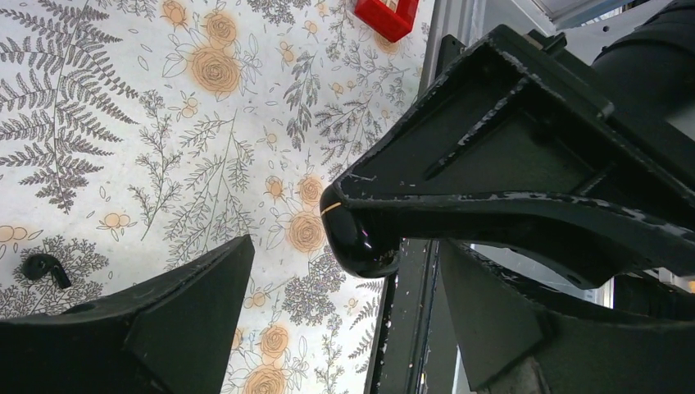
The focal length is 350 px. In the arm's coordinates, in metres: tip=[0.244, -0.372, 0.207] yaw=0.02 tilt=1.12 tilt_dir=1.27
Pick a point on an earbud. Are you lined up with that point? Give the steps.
Earbud: at (39, 263)
Spot straight below the gripper: (344, 245)
Error right in the image ≈ -0.125 m
Error up in the image ≈ -0.010 m
Image right, in the arm's axes = (cos(yaw), sin(yaw)) = (cos(0.02), sin(0.02)) = (1.000, 0.020)
Image up, in the arm's axes = (-sin(yaw), cos(yaw)) = (-0.020, 1.000)
Move = error right · image right + error up · image up = -0.125 · (1.000, 0.020) + (-0.010) · (-0.020, 1.000) = (-0.125, -0.013) m
Goal = tip + move = (0.244, -0.372) + (-0.125, -0.013) = (0.119, -0.385) m
Distance to move = √((-0.125)² + (-0.013)²) = 0.126 m
Lined up (within 0.02 m)? 0.126 ≥ 0.02, so no
